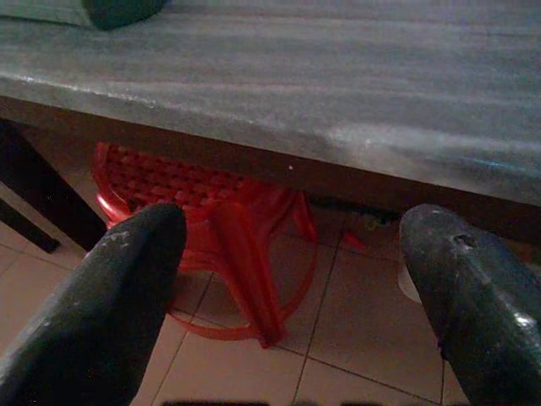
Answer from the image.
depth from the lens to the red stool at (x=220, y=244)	0.443 meters
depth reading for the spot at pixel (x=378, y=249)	0.854 meters
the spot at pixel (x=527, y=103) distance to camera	0.127 meters
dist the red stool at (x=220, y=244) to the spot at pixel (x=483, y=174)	0.359 meters
